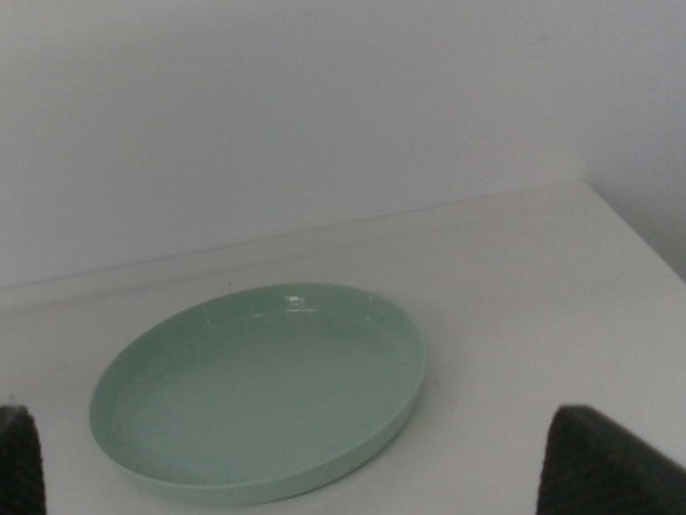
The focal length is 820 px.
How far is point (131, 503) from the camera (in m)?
0.397
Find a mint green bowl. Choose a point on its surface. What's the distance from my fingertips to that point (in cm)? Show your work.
Where the fingertips would meet: at (286, 475), depth ≈ 11.9 cm
Mint green bowl: at (257, 395), depth ≈ 45.1 cm
Ahead = object depth − fingertip depth = 45.1 − 11.9 = 33.2 cm
Right of the fingertips ≈ 0.5 cm
Down from the fingertips ≈ 4.6 cm
Straight-line distance = √(ahead² + right² + down²) = √(33.2² + 0.5² + 4.6²) = 33.5 cm
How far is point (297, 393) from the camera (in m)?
0.444
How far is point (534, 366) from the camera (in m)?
0.430
